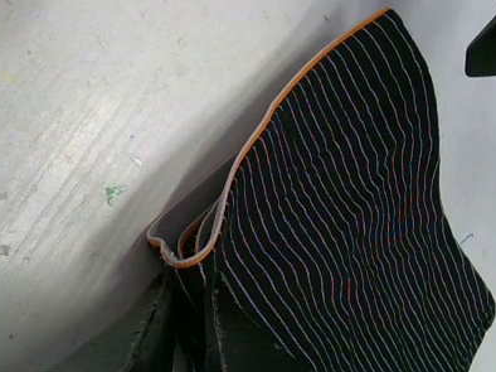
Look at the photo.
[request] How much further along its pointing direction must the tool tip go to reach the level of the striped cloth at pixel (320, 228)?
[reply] The striped cloth at pixel (320, 228) is 35 mm ahead.
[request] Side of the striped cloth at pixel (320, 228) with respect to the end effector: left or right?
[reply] Right, that's it.
